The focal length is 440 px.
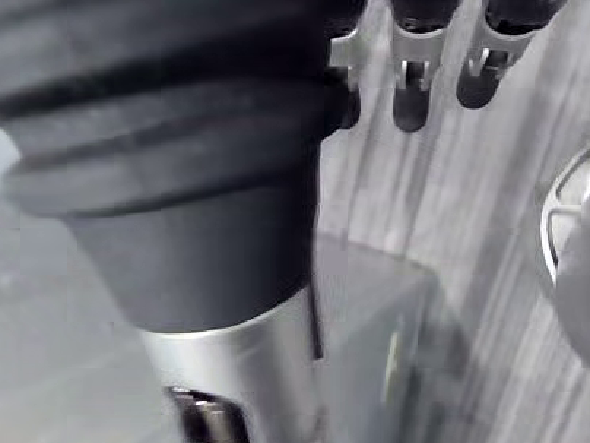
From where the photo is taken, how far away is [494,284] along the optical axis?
55.6 centimetres

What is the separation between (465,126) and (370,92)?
0.137 m

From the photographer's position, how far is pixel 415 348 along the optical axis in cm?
62.4

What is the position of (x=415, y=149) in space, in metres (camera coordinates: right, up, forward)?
(0.162, 0.097, 0.583)

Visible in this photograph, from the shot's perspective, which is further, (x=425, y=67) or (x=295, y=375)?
(x=425, y=67)

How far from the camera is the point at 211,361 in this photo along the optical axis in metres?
0.064

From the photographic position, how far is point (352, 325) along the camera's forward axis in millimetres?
386

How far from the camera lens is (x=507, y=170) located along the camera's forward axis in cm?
52.8

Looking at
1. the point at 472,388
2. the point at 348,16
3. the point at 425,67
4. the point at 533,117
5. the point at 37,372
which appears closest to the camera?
the point at 348,16

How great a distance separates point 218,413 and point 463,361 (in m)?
0.601

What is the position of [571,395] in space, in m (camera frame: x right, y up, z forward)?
(0.347, -0.218, 0.529)

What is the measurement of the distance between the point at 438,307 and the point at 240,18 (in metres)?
0.602

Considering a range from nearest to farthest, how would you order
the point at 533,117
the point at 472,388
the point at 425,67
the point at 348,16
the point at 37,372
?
the point at 348,16, the point at 425,67, the point at 37,372, the point at 533,117, the point at 472,388

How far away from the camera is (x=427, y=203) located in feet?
1.919

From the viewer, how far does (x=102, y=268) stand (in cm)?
6.2

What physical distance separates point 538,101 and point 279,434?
1.791ft

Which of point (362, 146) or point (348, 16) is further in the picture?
point (362, 146)

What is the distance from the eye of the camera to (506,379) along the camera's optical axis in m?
0.567

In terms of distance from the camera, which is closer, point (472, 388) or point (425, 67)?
point (425, 67)

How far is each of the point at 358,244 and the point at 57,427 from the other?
0.461m

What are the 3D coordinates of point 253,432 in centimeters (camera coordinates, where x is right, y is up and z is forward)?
(-0.6, -3.3, 7.0)

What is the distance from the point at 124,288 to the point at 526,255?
565 mm

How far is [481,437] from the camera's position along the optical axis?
595 millimetres
